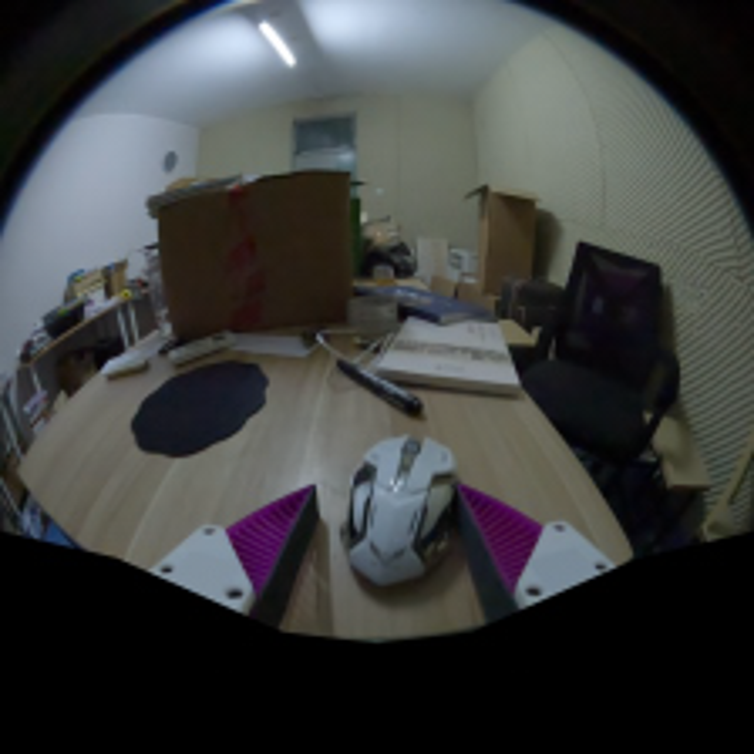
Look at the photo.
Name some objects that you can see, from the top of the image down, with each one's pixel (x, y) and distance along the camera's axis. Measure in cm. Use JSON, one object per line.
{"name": "brown cardboard box", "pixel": [506, 220], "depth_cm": 167.2}
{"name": "brown cardboard box", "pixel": [274, 250], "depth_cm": 49.8}
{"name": "brown cardboard box", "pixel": [466, 291], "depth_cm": 226.8}
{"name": "blue book", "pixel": [425, 304], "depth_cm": 58.3}
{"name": "white book", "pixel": [244, 341], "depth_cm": 50.9}
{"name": "white book", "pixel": [466, 355], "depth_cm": 39.0}
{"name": "black pen", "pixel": [388, 392], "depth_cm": 31.4}
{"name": "black mouse pad", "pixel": [200, 408], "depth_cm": 30.8}
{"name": "white computer mouse", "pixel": [402, 496], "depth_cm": 15.3}

